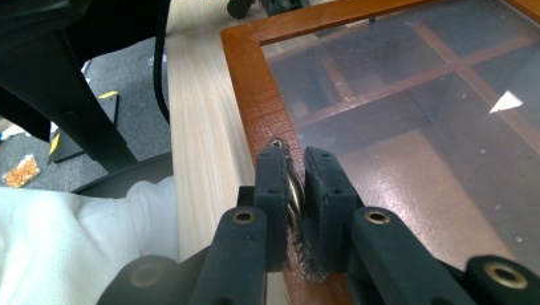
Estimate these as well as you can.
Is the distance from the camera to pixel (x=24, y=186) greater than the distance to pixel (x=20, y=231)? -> Yes.
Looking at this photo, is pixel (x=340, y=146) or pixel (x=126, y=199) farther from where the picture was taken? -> Pixel (x=126, y=199).
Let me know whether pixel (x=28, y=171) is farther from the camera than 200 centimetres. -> No.
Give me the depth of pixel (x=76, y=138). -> 42.7 centimetres.
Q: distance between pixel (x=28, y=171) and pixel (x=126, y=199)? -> 131.3 centimetres.
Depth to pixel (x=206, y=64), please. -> 31.4 centimetres.
